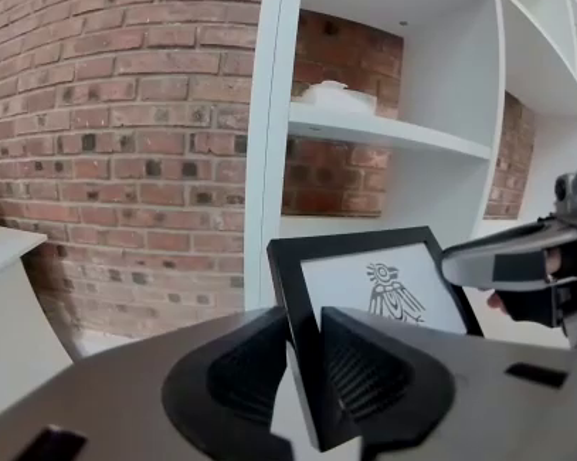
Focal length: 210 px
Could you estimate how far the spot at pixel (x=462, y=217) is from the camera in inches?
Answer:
9.7
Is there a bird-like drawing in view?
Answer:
yes
